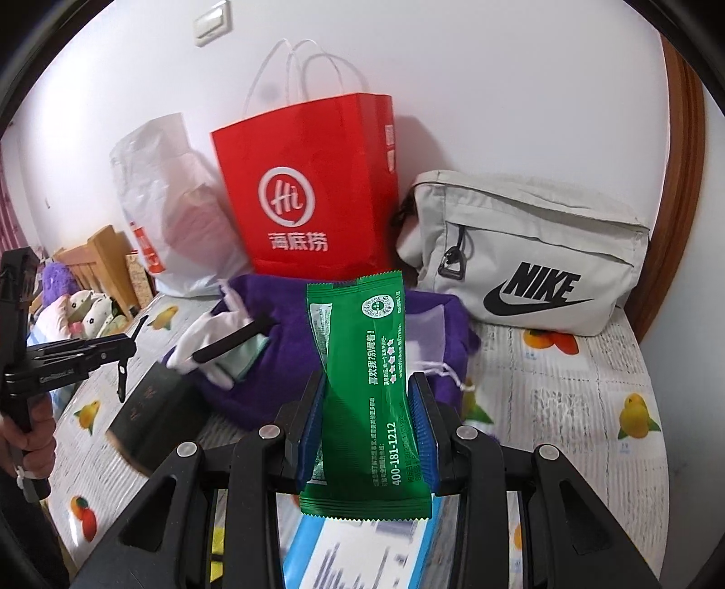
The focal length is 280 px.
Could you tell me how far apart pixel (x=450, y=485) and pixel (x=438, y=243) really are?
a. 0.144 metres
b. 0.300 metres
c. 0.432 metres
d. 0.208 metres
b
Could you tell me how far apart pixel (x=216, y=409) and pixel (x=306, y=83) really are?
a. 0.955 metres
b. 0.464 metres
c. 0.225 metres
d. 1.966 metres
b
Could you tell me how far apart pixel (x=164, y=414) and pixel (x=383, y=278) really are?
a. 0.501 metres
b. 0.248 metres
b
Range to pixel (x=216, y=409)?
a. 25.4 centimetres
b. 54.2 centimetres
a
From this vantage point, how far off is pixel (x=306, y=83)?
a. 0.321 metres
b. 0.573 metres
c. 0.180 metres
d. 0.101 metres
a
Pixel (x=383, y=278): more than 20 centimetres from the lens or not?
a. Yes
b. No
b
